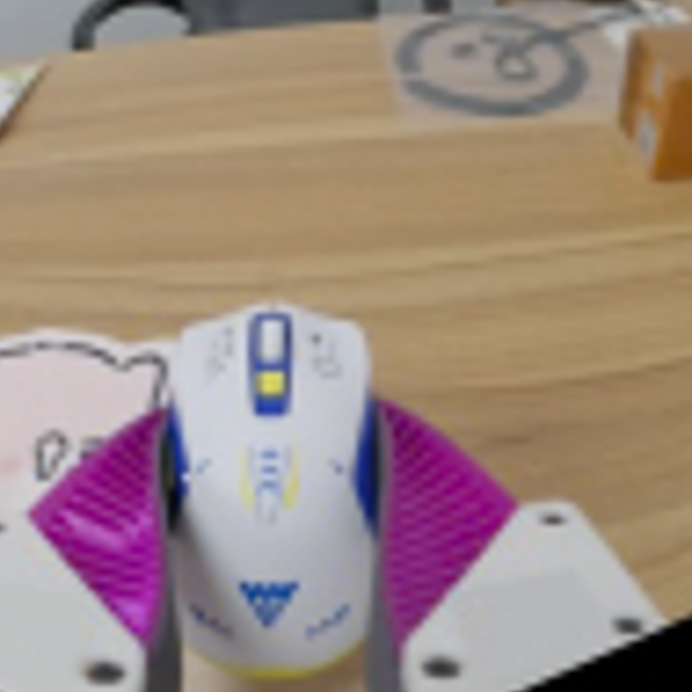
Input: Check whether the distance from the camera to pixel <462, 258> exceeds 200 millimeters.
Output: Yes
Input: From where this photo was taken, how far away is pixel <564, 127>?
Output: 408 millimeters
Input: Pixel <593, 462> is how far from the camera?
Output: 262 millimeters
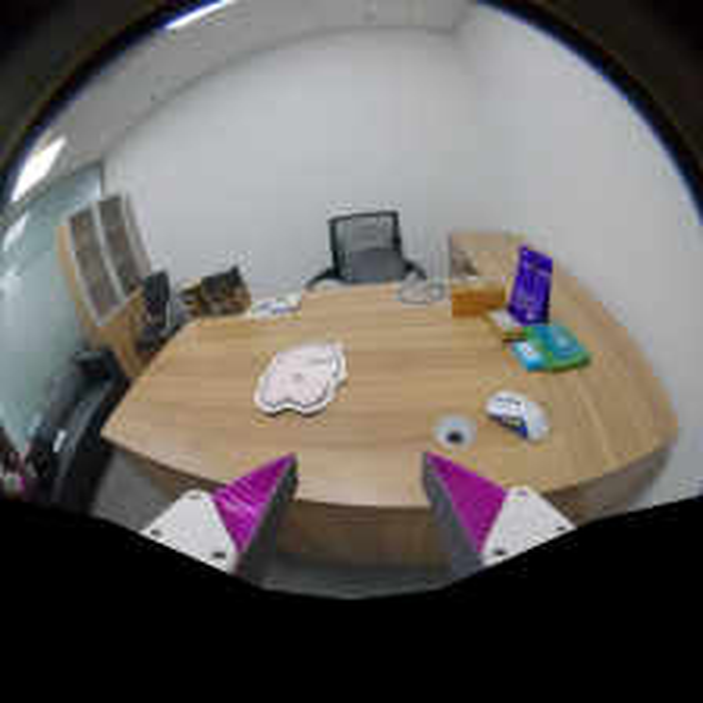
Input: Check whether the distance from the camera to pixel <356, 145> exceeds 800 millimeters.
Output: Yes
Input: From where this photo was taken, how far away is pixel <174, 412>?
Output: 560 millimeters
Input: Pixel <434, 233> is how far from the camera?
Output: 1724 millimeters
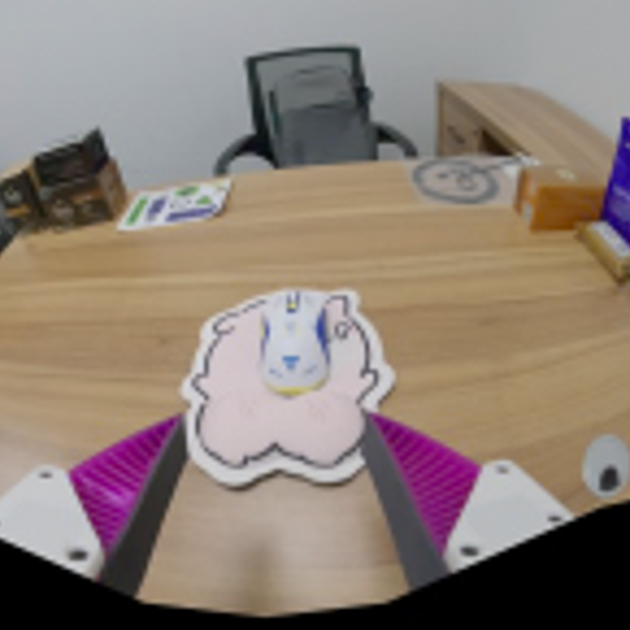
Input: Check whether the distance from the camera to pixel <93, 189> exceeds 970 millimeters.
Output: No
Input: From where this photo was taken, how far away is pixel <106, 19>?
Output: 1123 millimeters
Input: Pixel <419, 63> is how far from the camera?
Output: 1354 millimeters
